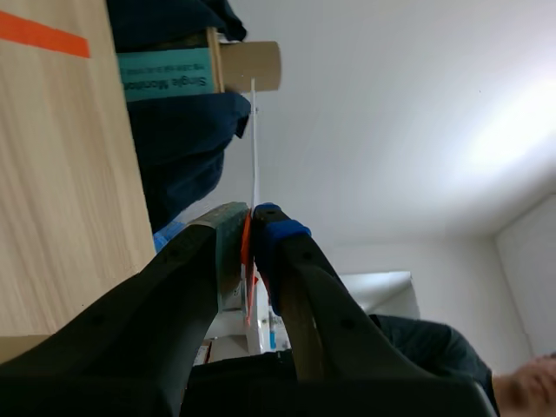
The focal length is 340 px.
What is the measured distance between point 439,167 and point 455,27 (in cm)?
76.7

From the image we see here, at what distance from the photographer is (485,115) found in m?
1.283

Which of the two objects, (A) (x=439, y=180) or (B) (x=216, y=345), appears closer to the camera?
(A) (x=439, y=180)

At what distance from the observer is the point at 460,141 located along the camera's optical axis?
1.425m

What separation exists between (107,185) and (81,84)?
0.348 ft

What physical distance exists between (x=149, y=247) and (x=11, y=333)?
24.4 centimetres

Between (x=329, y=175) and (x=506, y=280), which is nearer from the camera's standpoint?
(x=329, y=175)

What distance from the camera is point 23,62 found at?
0.261m

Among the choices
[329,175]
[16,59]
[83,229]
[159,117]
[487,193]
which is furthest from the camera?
[487,193]

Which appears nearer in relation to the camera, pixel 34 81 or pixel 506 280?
pixel 34 81

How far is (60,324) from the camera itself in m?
0.281

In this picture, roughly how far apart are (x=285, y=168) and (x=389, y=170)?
0.500 m

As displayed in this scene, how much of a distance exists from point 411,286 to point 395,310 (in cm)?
36.9

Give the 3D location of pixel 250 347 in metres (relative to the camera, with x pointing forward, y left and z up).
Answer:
(2.124, 0.205, -0.888)

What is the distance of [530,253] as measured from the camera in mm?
2125

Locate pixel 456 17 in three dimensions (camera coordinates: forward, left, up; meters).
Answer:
(0.935, -0.484, 0.527)

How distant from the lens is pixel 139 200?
454 millimetres

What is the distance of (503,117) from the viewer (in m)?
1.301

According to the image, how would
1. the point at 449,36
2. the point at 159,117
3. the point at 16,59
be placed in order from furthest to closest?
the point at 449,36 > the point at 159,117 > the point at 16,59

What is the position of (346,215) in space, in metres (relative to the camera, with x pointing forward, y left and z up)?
(2.066, -0.381, -0.057)

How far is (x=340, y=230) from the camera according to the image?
2262mm

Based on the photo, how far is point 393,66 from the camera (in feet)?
3.523

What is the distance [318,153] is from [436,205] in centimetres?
92.4
